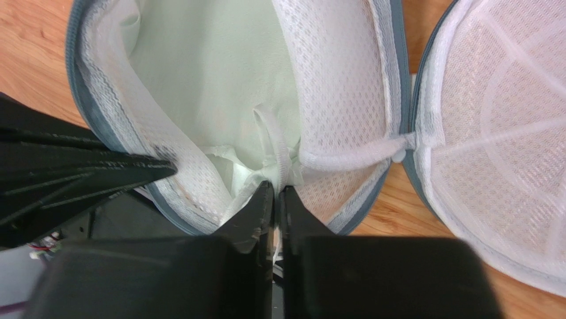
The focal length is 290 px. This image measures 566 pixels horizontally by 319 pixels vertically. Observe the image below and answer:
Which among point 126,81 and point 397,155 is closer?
point 126,81

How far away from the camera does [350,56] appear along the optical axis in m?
0.122

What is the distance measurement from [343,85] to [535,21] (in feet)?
0.331

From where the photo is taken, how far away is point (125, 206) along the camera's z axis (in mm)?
284

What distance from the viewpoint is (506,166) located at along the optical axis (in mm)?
145

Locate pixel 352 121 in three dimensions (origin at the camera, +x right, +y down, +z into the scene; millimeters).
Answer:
(32, -16, 126)

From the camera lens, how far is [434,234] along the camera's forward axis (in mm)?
171

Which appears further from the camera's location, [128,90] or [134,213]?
[134,213]

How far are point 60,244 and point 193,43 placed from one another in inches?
12.08

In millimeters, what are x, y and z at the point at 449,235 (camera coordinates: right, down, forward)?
(100, 45, 167)

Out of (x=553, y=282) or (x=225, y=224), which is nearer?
(x=225, y=224)

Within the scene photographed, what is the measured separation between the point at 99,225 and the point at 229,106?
0.218 m

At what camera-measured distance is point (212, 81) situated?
8.08 inches

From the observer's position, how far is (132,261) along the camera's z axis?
0.033m

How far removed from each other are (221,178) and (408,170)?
10.9cm

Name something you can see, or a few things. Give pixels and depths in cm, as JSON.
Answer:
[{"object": "pale fabric bra", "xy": [212, 79], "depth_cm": 20.5}]

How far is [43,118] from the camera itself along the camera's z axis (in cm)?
11.3

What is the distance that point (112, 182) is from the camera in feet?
0.442
